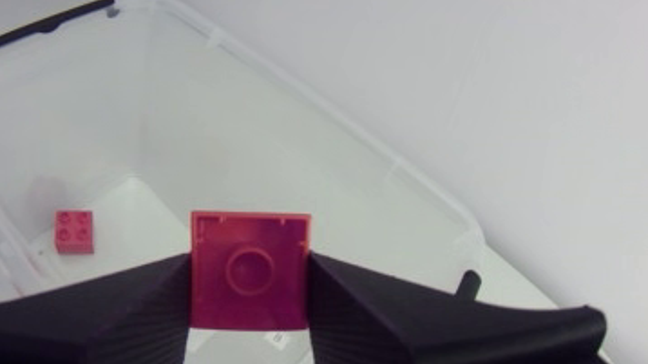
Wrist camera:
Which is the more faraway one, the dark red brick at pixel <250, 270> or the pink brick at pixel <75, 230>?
the pink brick

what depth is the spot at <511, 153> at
43.4 cm

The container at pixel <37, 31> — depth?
18.5 cm

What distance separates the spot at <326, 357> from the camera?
8.4 cm

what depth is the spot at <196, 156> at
30.2 cm

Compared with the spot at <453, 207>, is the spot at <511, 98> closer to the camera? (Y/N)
N

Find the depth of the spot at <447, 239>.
22.9 cm

